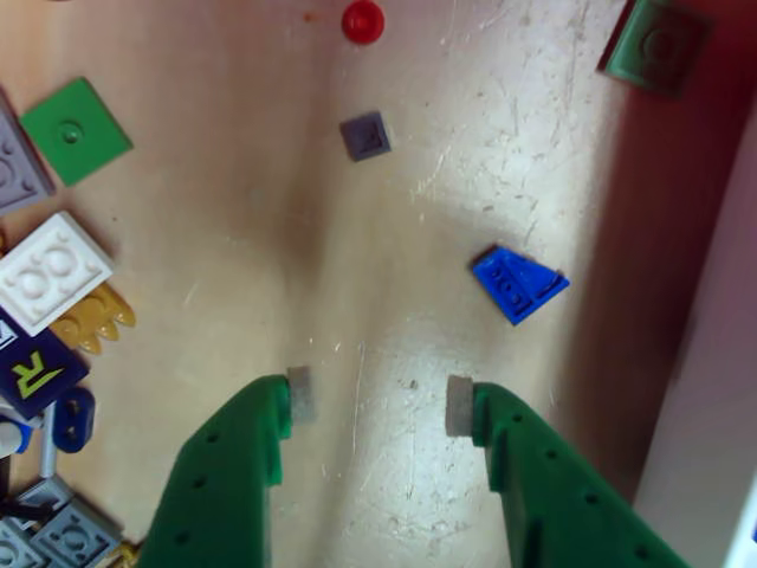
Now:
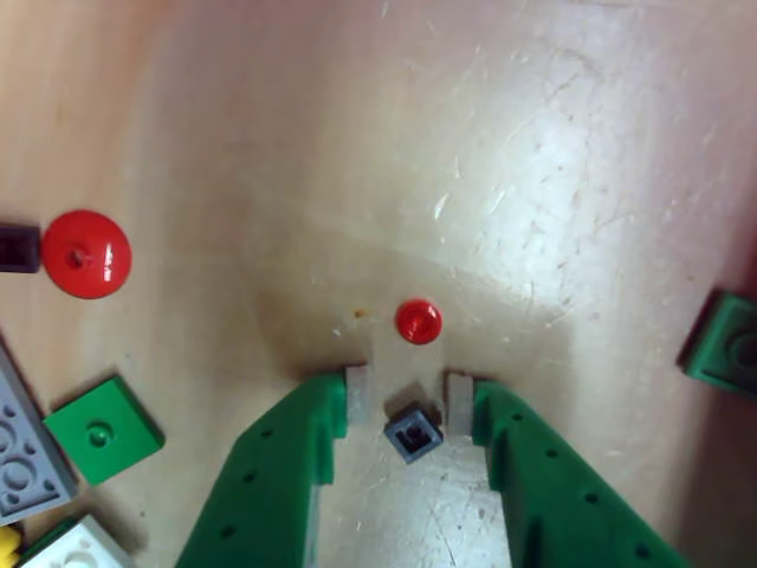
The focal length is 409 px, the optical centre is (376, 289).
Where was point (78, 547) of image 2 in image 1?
[56, 240]
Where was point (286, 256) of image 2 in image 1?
out of view
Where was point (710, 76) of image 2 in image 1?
out of view
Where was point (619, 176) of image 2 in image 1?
out of view
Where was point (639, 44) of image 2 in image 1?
out of view
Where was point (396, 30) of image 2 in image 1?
out of view
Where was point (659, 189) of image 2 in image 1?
out of view
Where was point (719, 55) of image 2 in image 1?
out of view
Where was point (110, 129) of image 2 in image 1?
out of view
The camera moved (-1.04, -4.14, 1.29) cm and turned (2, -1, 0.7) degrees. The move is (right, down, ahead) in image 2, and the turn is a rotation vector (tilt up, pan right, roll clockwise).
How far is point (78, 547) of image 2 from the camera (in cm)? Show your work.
Same point in image 1: (56, 240)
Lens distortion: small
Corrected for the turn = (56, 240) rotated by (-2, 1, -0.7) degrees = (68, 259)
Shift in y = 259 - 547 = -288 px
Pixels from centre = 259 - 289 = -30 px
Depth = (focal length · move down - pixels from centre · move ahead) / shift = (409 · (-4.14) - (-30) · 1.29) / (-288) = (-1693.26 - (-38.7)) / (-288) = -1654.56 / (-288) = 5.7 cm
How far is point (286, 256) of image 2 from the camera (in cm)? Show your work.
Same point in image 1: out of view, so can't triangulate
Depth by eye ≈ 5.5 cm
